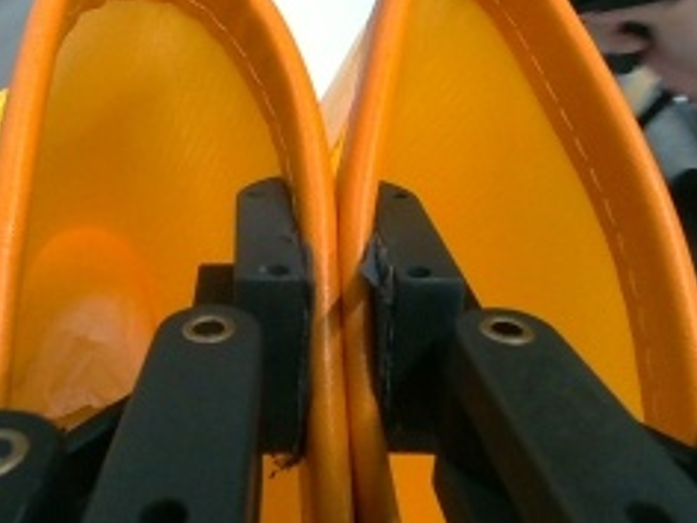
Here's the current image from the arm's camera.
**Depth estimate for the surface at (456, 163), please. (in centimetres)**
20.0 cm.

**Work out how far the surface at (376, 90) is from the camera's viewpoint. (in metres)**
0.121 m.

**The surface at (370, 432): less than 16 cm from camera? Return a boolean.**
True

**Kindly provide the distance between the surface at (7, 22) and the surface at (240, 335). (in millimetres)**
263 mm.

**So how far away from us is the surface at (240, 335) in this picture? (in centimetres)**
7.5 cm.

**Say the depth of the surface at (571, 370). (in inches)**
2.9 in.

